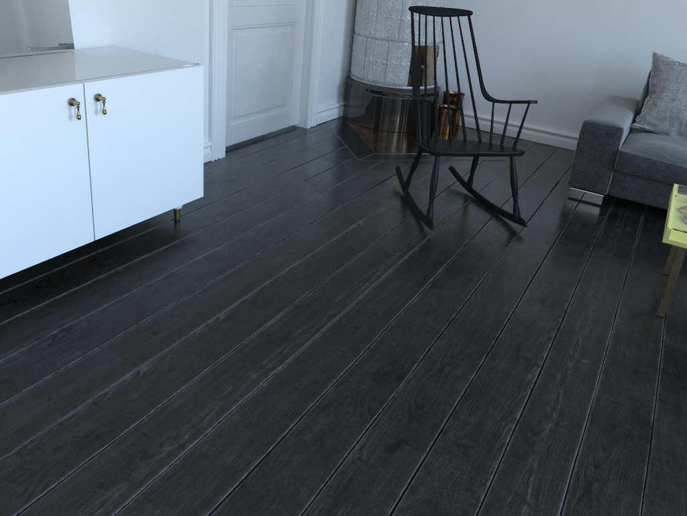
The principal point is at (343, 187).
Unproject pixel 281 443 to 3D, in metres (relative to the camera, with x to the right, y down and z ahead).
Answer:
(-0.17, 0.68, 1.57)

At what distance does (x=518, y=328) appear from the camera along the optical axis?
2182mm

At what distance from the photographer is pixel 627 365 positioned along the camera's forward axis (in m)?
2.03

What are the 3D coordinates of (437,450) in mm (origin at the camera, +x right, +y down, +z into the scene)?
(255, 711, 1599)

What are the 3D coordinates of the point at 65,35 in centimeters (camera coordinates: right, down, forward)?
(-118, -64, 251)

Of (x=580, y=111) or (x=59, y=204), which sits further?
(x=580, y=111)

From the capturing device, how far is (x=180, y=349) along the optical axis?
190 centimetres

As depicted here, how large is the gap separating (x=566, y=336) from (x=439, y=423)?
728 mm

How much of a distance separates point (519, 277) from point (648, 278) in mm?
616

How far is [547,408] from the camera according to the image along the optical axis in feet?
5.89

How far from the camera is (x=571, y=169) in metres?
3.46

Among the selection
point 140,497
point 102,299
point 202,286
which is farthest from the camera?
point 202,286

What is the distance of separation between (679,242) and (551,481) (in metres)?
1.10

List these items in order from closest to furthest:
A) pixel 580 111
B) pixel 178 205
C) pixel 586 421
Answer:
1. pixel 586 421
2. pixel 178 205
3. pixel 580 111

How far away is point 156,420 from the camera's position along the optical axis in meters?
1.61

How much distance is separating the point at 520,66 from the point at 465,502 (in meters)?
3.72

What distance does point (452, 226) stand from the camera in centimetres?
300

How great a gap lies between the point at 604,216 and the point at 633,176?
28 cm

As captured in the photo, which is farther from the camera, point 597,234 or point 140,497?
point 597,234

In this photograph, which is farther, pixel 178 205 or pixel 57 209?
pixel 178 205

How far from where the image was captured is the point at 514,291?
2.44 meters

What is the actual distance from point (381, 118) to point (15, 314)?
305 centimetres

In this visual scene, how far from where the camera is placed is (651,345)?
2157 mm
